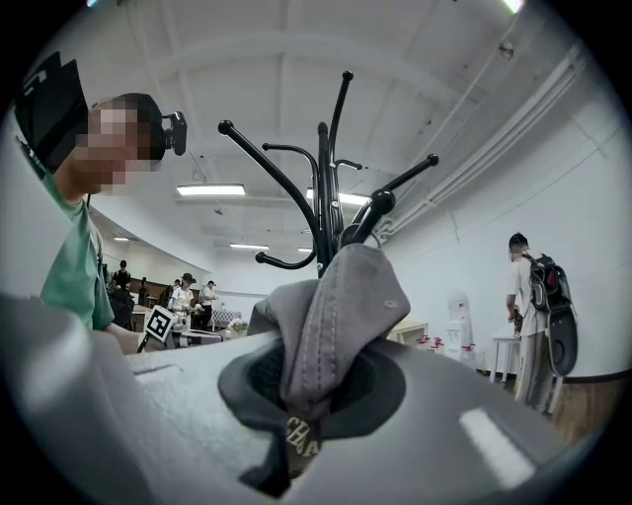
(1) please estimate depth for the coat rack at pixel x=325, y=188
Solution: The coat rack at pixel x=325, y=188 is at a depth of 0.25 meters.
(2) please estimate depth for the spot at x=315, y=144
Solution: The spot at x=315, y=144 is at a depth of 2.30 meters.
(3) please estimate depth for the spot at x=223, y=284
Solution: The spot at x=223, y=284 is at a depth of 4.96 meters.
(4) please estimate depth for the spot at x=429, y=246
Solution: The spot at x=429, y=246 is at a depth of 2.61 meters.
